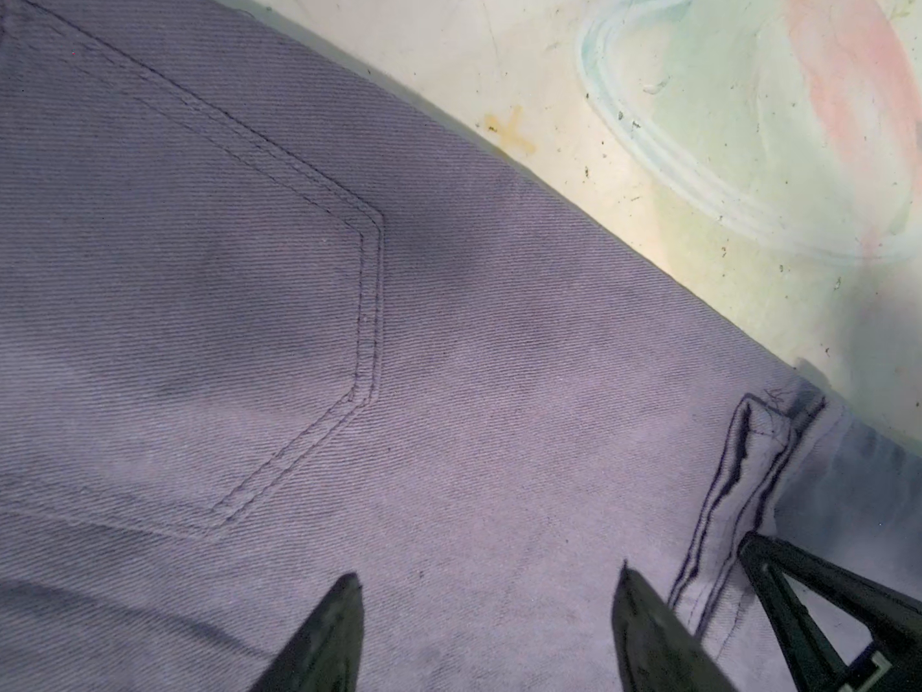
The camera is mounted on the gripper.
[request] Coming at the stitched back pocket at <183, 291> from the side nearest the gripper: is that from the left or right in the image?
a. right
b. left
[reply] a
[request] Is it false that the cloth at <151, 317> sits right of the photo's centre?
a. no
b. yes
[reply] b
